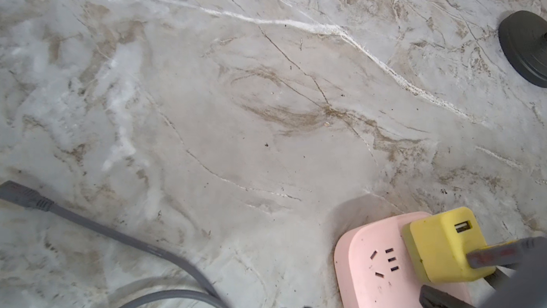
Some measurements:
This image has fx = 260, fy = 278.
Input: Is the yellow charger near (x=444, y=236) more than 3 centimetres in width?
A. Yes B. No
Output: A
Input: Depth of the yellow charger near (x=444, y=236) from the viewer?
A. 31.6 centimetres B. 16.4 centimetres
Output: B
